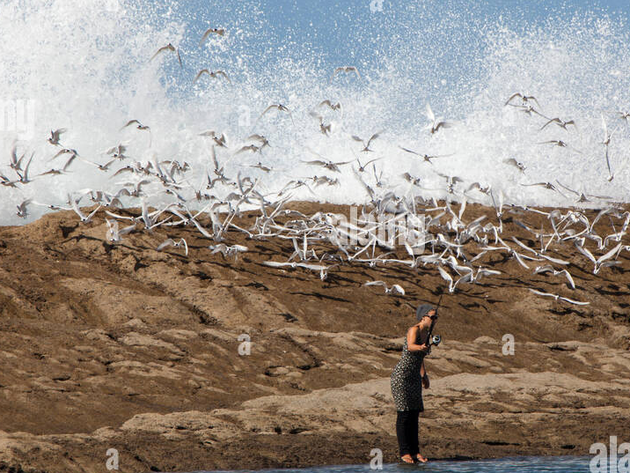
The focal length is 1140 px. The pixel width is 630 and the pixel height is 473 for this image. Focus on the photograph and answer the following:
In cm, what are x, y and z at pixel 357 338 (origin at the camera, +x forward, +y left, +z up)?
(1810, -68, -162)

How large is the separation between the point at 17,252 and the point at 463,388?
33.6 ft

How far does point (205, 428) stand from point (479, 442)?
129 inches

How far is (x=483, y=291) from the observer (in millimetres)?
22299

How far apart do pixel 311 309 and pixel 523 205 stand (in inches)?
341

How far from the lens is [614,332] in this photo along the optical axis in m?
21.2

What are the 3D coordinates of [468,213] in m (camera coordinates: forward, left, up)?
(27.15, -3.66, 0.55)

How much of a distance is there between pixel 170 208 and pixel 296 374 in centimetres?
793

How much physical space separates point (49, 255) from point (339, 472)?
440 inches

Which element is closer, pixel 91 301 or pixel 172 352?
pixel 172 352

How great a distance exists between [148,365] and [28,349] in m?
1.66

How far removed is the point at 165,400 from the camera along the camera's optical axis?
15140 millimetres

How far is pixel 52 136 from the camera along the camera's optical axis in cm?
2174

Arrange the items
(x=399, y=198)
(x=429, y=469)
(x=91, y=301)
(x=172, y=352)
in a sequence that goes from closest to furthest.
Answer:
(x=429, y=469) → (x=172, y=352) → (x=91, y=301) → (x=399, y=198)

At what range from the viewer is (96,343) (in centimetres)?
1674

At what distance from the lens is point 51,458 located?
1234 centimetres

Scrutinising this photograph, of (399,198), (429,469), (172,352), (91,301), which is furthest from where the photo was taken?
(399,198)

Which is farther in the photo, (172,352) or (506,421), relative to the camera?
(172,352)

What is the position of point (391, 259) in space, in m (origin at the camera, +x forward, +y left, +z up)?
(23.18, -1.56, -0.46)

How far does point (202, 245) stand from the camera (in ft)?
75.1

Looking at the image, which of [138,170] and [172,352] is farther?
[138,170]

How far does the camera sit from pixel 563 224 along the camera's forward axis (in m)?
25.8

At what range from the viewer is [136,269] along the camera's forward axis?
21.6 meters
